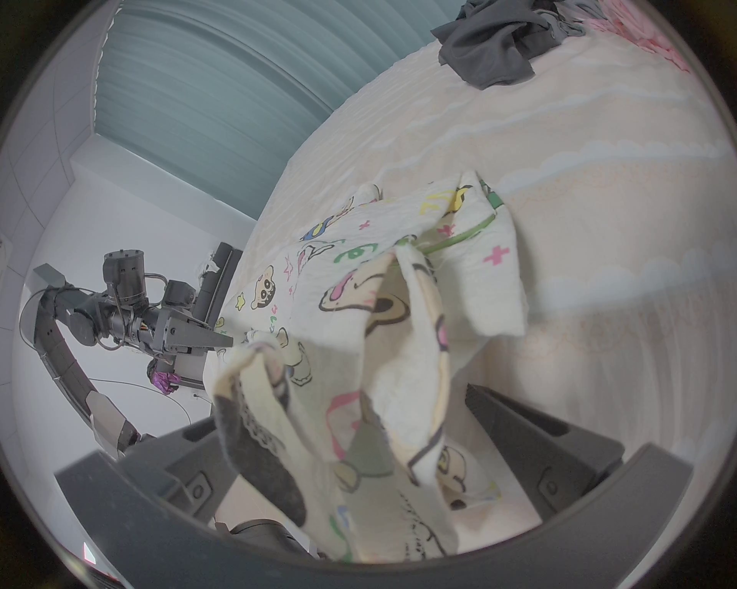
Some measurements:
Estimate how far from the lens pixel (489, 144) is. (Unit: cm) 11
the camera and pixel (258, 145) less than 94 centimetres apart? (Y/N) N.
Pixel (212, 193) from pixel (238, 142), distance, in cm? 78
Taking depth into account, what's the distance between pixel (543, 331) and pixel (489, 144), in cm? 14
what depth is pixel (543, 331) at
(Unit: cm) 7
What is the range offset of pixel (238, 142) behind pixel (294, 170), in cm? 57
Report the depth value at pixel (291, 143). (Unit: cm) 137
Work out how far pixel (212, 193) is from the camera's viewpoint. (Unit: cm) 173
